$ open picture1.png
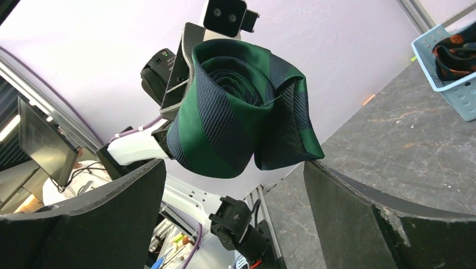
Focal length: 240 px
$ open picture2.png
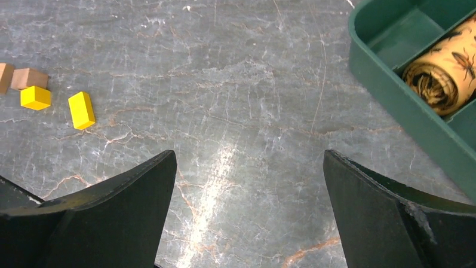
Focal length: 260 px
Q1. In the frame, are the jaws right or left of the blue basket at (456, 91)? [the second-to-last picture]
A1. left

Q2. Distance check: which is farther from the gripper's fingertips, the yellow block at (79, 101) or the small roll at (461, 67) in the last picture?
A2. yellow block

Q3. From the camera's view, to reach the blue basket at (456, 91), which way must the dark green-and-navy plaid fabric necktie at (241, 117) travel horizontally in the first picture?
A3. right

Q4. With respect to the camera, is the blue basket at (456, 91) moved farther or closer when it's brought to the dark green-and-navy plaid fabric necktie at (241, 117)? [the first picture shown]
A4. closer

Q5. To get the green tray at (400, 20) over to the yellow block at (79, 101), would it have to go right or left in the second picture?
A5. left

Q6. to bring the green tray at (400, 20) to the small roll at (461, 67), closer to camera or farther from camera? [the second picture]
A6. closer

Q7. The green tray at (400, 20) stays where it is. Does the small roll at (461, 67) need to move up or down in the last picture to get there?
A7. up

